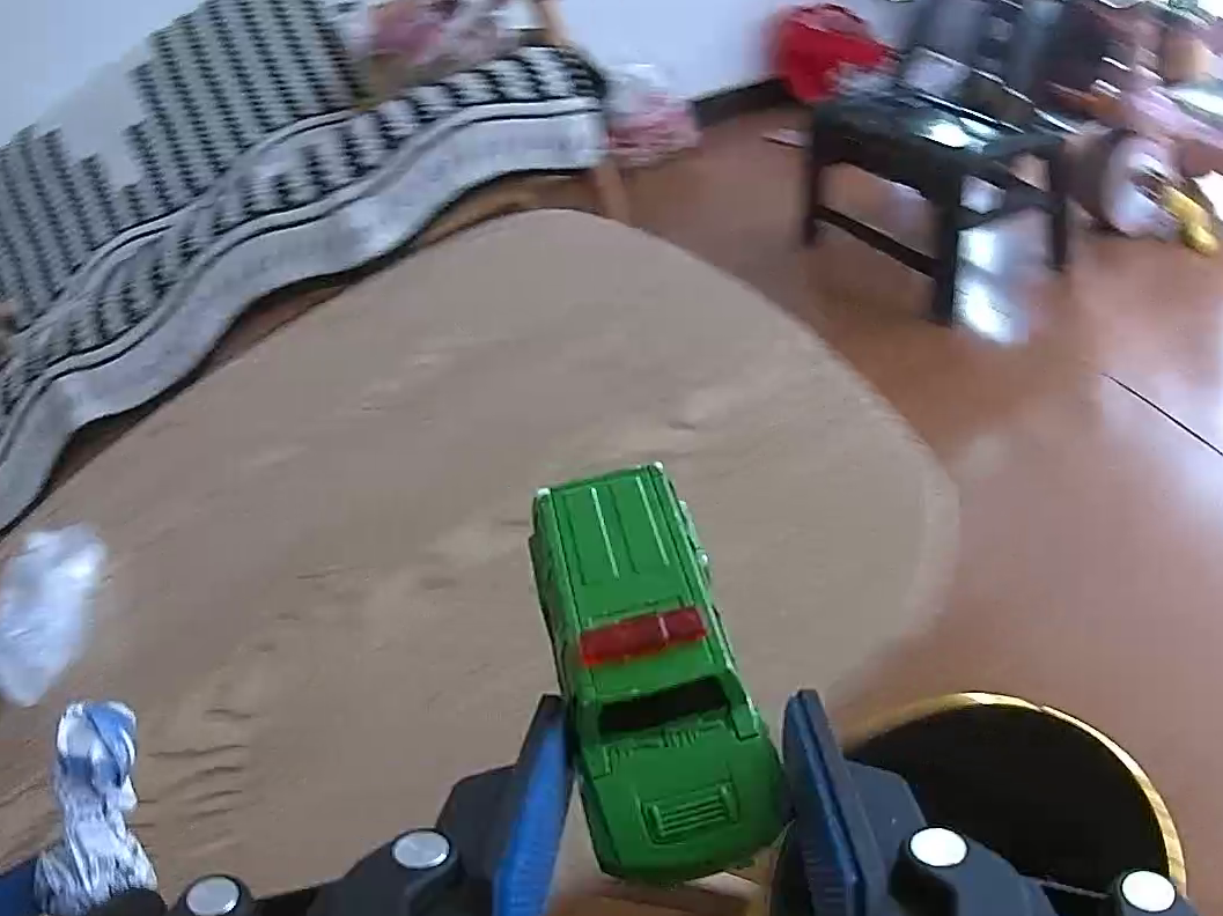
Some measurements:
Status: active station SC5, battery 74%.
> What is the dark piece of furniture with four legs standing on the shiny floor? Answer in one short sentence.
It is a dark chair.
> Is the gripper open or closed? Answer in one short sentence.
The gripper is open, with its jaws apart.
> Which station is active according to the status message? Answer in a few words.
Station SC5
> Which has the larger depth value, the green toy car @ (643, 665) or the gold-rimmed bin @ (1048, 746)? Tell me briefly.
The farther one is the gold-rimmed bin.
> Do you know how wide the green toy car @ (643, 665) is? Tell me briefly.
Just about 0.028m.
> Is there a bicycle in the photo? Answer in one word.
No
